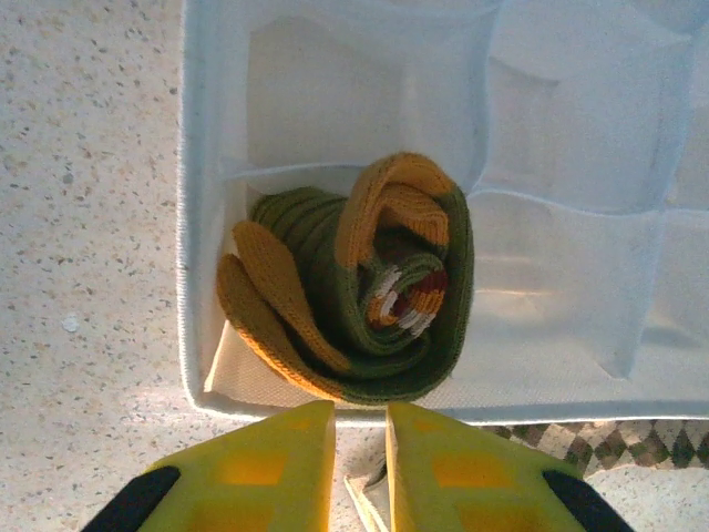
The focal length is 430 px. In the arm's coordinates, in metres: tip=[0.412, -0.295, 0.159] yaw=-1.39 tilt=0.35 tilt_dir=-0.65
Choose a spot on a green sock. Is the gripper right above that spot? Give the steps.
Green sock: at (355, 294)
Where the gripper would land: (328, 352)
Gap right in the picture: about 0.010 m
Gap up in the picture: about 0.015 m
Picture right, in the arm's axes = (cos(yaw), sin(yaw)) = (cos(-1.39), sin(-1.39)) = (0.180, -0.984)
Picture up, in the arm's axes = (-sin(yaw), cos(yaw)) = (0.984, 0.180)
Move = gap right * picture right + gap up * picture up = 0.010 * (0.180, -0.984) + 0.015 * (0.984, 0.180) = (0.017, -0.007) m
New position = tip + move = (0.412, -0.295) + (0.017, -0.007) = (0.429, -0.302) m
Length of the move = sqrt(0.017^2 + (-0.007)^2) = 0.018 m
Lined up (within 0.02 m)? 0.018 < 0.02, so yes
